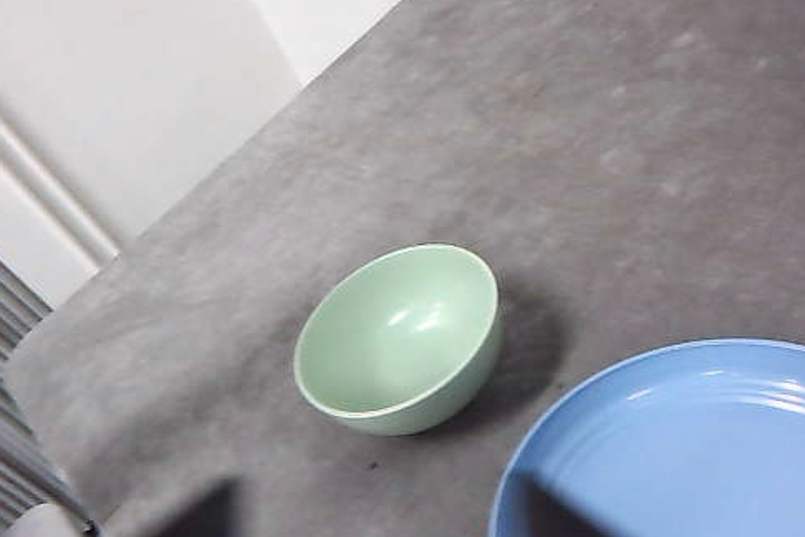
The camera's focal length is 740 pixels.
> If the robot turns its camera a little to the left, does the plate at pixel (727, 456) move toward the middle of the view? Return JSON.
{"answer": "no"}
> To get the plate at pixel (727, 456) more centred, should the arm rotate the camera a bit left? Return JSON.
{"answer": "no"}
